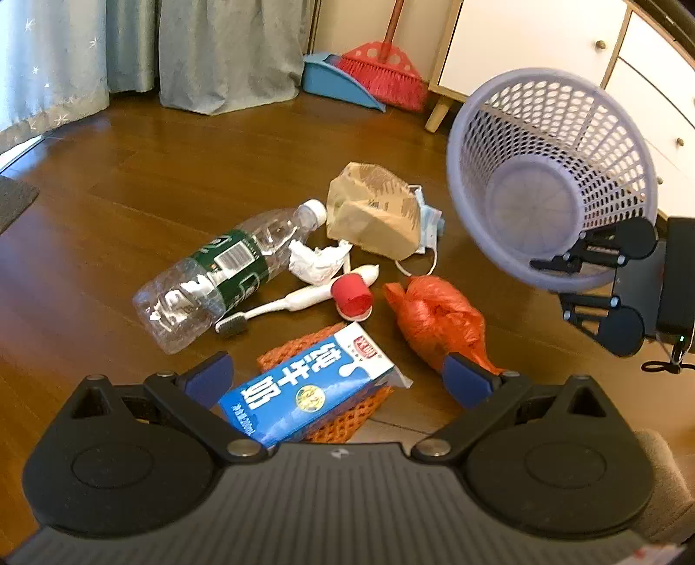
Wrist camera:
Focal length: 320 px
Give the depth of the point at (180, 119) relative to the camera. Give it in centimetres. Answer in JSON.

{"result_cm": 56.2}

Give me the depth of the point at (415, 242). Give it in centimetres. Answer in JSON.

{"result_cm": 34.4}

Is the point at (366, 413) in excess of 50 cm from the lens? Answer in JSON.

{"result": false}

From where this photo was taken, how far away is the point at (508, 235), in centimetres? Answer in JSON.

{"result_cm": 34.8}

